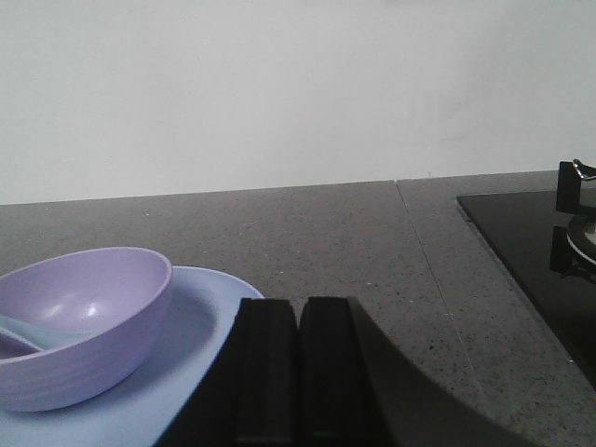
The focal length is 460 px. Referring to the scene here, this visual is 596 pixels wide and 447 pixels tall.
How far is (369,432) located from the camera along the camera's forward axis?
7.2 cm

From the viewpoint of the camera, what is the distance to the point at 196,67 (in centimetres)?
62.6

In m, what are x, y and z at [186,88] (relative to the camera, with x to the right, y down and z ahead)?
(-0.153, -0.168, 0.636)

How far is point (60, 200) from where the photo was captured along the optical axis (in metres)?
0.713

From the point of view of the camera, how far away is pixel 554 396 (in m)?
0.252

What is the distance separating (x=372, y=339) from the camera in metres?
0.093

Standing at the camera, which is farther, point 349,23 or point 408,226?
point 349,23

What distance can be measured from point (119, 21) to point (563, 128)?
23.63 inches

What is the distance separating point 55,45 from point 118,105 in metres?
0.112

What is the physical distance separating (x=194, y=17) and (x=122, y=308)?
422 mm

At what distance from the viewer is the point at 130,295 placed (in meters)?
0.333

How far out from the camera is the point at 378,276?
1.286 feet

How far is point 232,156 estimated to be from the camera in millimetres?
663

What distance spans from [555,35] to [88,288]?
590 millimetres

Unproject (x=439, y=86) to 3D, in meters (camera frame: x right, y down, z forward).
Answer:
(0.184, -0.162, 0.605)

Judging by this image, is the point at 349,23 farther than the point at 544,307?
Yes

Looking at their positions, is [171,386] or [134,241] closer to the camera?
[171,386]

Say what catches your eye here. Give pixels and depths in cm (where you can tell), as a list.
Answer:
- hob (535, 270)
- spoon (27, 334): 28.2 cm
